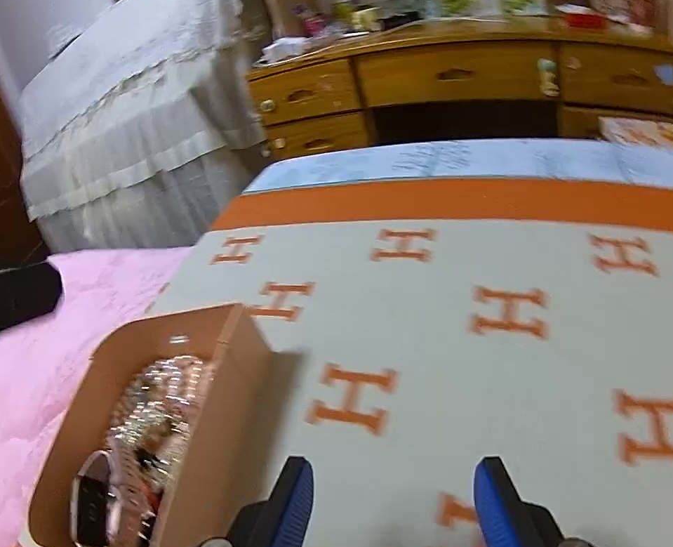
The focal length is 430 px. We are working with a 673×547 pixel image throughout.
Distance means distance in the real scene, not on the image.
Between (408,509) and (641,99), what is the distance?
3.327 ft

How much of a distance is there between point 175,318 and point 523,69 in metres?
0.930

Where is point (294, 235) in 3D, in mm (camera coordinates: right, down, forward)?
(-41, -37, 412)

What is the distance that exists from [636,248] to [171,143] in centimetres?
133.3

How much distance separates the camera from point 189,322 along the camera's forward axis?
28.5 centimetres

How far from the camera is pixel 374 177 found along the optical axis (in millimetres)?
468

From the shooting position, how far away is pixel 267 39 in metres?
1.289

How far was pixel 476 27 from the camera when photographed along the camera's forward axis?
3.164 ft

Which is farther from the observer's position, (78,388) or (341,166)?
(341,166)

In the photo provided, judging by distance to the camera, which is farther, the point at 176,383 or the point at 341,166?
the point at 341,166

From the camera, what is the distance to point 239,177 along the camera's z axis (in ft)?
4.356

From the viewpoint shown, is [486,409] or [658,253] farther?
[658,253]

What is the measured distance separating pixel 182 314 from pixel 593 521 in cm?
27.2

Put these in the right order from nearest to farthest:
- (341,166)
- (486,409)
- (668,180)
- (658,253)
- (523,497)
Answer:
1. (523,497)
2. (486,409)
3. (658,253)
4. (668,180)
5. (341,166)

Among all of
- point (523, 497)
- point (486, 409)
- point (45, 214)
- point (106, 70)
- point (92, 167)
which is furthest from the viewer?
point (45, 214)

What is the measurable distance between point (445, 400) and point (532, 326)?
7.4 cm

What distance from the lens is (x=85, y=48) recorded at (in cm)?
142.1

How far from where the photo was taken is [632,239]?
0.908 ft

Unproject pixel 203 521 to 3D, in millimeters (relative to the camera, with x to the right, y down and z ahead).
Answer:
(-73, 122, 186)

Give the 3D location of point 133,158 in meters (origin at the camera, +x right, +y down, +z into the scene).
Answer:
(-0.726, -0.436, 1.385)

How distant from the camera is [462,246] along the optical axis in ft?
1.061

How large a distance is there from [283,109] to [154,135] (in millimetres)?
465
